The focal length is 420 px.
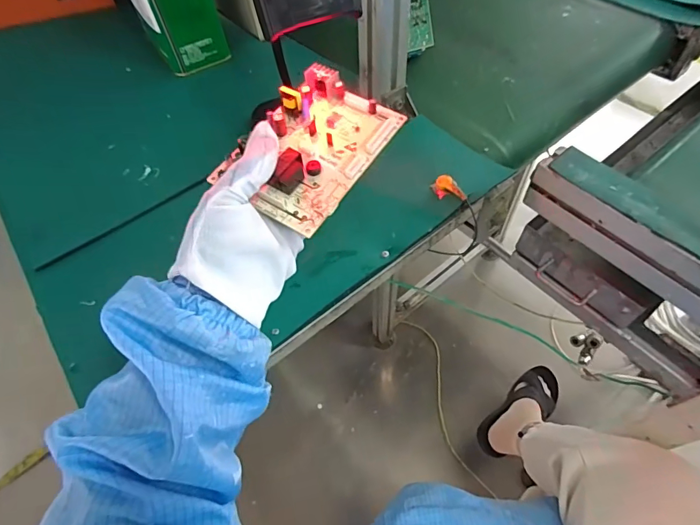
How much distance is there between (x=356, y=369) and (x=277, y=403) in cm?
21.6

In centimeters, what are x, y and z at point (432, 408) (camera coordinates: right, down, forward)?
(20.5, 36.4, 104.9)

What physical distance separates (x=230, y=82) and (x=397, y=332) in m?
0.767

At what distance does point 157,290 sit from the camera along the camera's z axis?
0.260m

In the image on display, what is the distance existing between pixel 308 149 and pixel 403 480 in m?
0.902

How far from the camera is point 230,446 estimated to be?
1.016 feet

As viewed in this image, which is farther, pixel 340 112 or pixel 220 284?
pixel 340 112

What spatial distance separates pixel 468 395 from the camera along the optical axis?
3.507 ft

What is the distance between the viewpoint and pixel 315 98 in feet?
1.206

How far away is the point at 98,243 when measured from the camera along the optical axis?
0.438 m

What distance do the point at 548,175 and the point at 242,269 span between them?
1.051 ft

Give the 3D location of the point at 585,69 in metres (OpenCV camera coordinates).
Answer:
(0.307, -0.253, 0.551)

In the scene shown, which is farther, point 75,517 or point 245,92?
point 245,92

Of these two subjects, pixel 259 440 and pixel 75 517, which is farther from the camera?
pixel 259 440

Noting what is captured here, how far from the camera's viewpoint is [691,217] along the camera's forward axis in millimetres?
374

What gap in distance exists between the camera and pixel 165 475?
0.225 m

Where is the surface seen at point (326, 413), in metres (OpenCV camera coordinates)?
(-0.059, 0.379, 1.057)

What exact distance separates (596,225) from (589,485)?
282mm

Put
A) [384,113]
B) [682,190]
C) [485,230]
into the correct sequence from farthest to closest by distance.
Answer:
[485,230] > [682,190] > [384,113]

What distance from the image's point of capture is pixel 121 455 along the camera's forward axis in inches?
9.05

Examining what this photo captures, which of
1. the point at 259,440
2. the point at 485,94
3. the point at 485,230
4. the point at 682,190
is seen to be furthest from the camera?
the point at 259,440

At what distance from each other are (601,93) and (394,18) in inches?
11.67

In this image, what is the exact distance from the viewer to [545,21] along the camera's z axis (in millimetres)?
615
